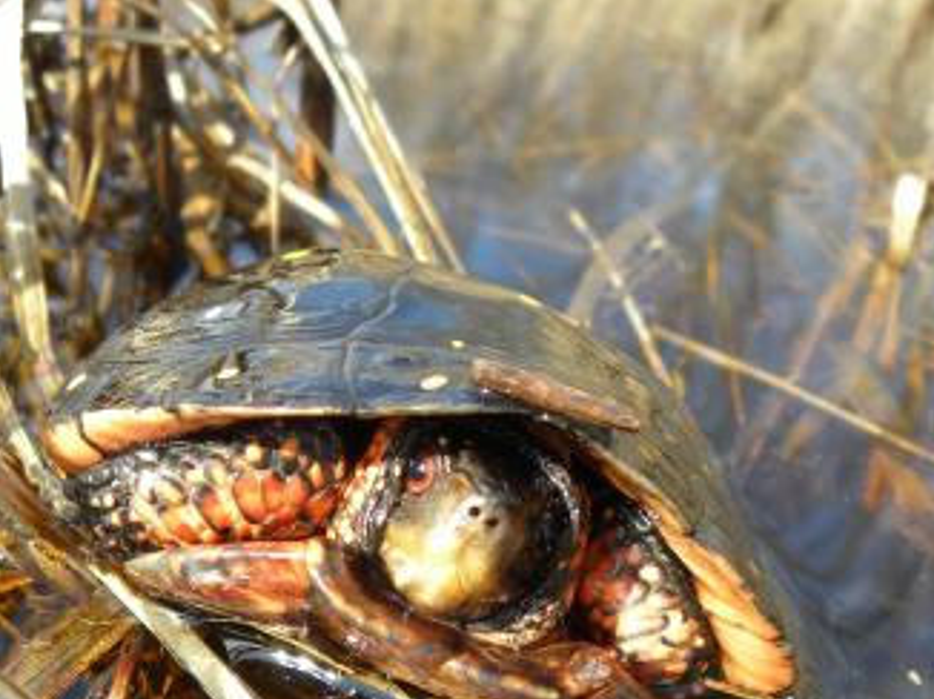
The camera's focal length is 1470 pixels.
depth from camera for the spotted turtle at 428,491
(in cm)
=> approx. 14.5 cm
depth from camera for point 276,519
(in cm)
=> approx. 15.3 cm
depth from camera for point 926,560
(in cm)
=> approx. 19.2 cm
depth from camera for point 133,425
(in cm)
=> approx. 14.6 cm
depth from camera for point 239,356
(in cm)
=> approx. 14.8 cm
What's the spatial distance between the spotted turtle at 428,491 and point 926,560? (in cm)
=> approx. 8.2 cm
